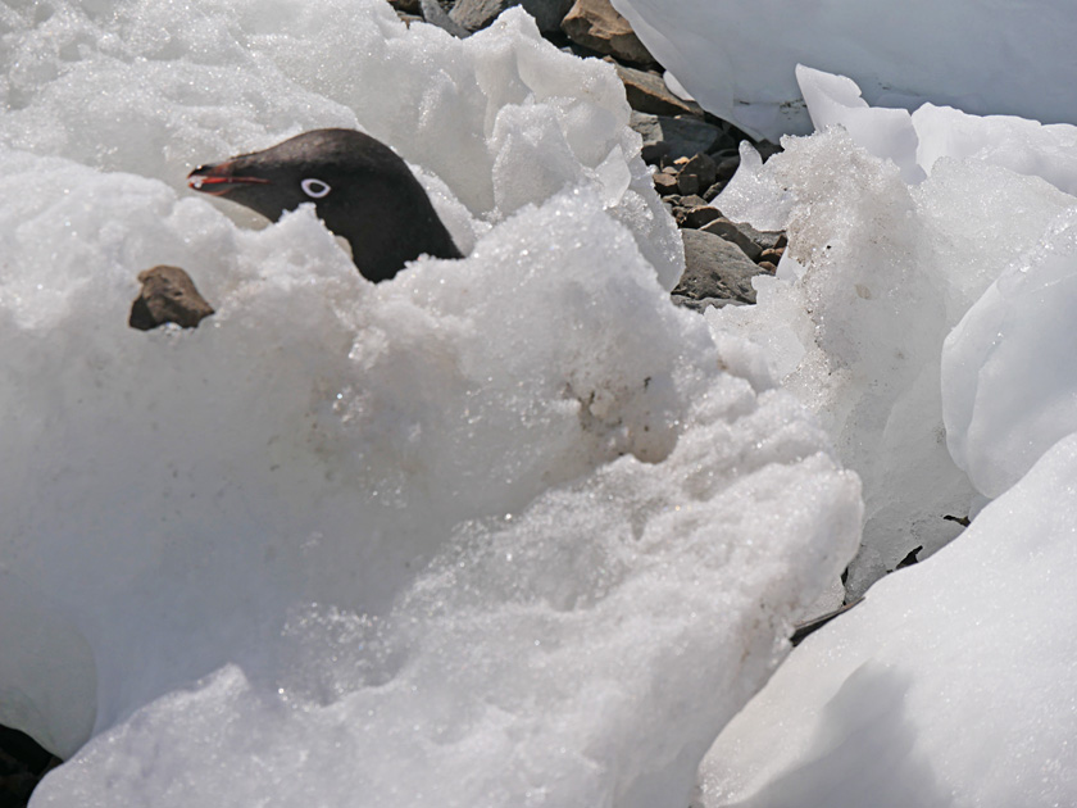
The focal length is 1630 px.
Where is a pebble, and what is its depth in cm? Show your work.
Position in the image: (167, 300)
Edges: (131, 304), (208, 303)
Span in pixels = √((208 - 131)² + (304 - 303)²) = 77 px
True span ≈ 3.8 cm
Distance = focal length × true span / span in pixels = 1630 × 3.8 / 77 = 80.4 cm
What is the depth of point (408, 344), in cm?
81.6
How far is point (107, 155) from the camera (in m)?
1.005
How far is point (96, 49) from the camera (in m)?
1.068
